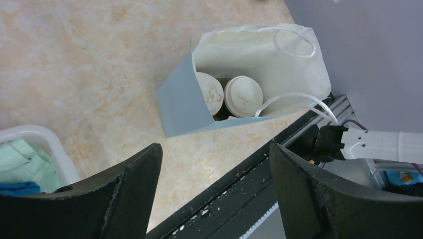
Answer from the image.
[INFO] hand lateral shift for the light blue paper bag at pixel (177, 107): left by 6.5 centimetres
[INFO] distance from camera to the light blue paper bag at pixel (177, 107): 37.1 centimetres
